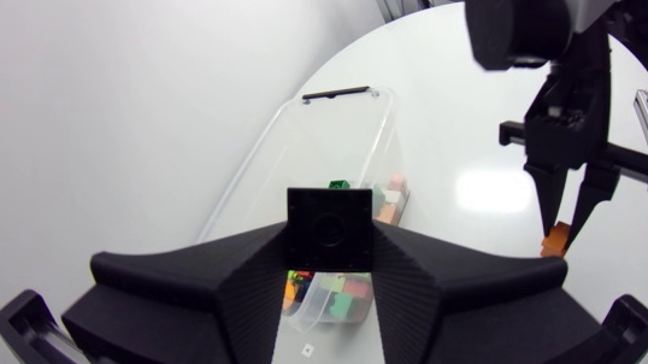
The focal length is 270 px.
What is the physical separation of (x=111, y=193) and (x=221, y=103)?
338 mm

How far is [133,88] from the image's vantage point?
432 millimetres

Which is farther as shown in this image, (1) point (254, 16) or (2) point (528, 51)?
(1) point (254, 16)

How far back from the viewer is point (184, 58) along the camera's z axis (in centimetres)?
51.3

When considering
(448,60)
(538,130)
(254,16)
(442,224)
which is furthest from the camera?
(254,16)

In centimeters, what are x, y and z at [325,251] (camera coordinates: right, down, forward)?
(0.1, 2.5, 9.7)

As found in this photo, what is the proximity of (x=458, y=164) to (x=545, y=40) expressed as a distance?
0.31 meters

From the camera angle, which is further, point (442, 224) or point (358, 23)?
point (358, 23)

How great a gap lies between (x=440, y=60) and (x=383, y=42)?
0.786 feet

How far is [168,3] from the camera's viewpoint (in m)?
0.44

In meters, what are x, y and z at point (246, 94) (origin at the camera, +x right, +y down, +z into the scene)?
(-0.205, -0.225, 0.668)

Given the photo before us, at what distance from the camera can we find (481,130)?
1.336 feet

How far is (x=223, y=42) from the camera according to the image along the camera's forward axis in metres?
0.58

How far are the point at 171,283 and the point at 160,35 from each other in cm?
62.1

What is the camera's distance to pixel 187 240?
1.896ft

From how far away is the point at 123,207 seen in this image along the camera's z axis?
1.473ft

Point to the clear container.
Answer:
(329, 139)

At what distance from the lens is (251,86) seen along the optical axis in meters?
0.68
